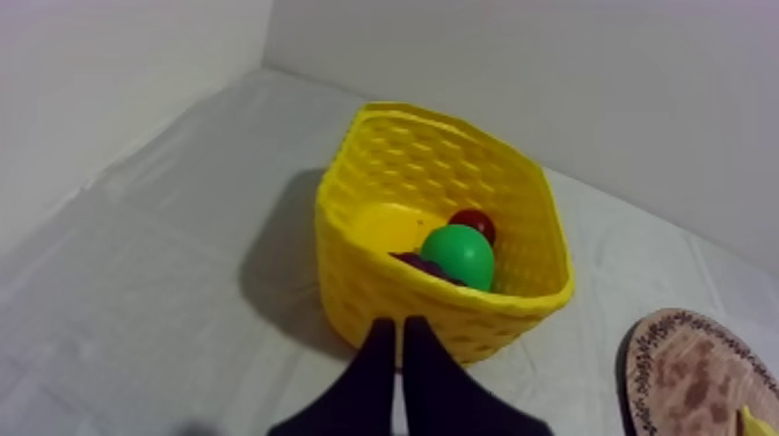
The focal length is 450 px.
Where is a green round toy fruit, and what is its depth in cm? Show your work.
Position in the image: (457, 256)
Opposite edges: (428, 235), (493, 269)
Size in pixels = sqrt((493 - 428)**2 + (269 - 235)**2) = 73 px
Real size ~ 5.9 cm
Distance = focal length * real size / size in pixels = 450 * 5.9 / 73 = 36.4 cm
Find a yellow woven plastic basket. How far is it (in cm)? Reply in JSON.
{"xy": [372, 278], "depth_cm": 25.5}
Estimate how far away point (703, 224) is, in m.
0.618
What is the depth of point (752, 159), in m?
0.530
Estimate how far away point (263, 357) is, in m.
0.294
